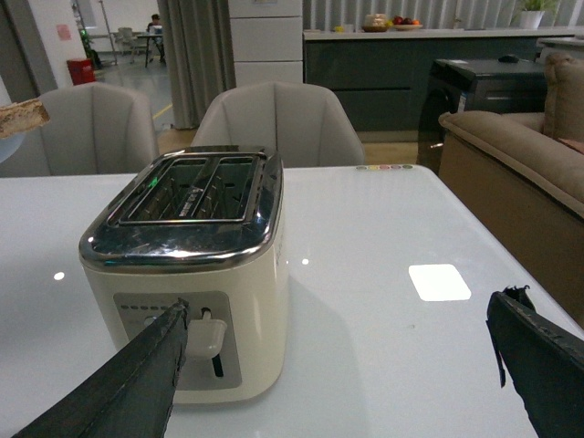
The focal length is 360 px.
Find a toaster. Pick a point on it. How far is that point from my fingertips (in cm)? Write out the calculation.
Where the fingertips would meet: at (321, 304), depth ≈ 10.0 cm
Toaster: at (192, 232), depth ≈ 26.9 cm
Ahead = object depth - fingertip depth = 26.9 - 10.0 = 16.9 cm
Right of the fingertips ≈ -8.3 cm
Down from the fingertips ≈ -1.6 cm
Straight-line distance = √(ahead² + right² + down²) = √(16.9² + (-8.3)² + (-1.6)²) = 18.9 cm
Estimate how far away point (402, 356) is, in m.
0.405
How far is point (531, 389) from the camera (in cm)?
8.3
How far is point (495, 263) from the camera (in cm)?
54.9
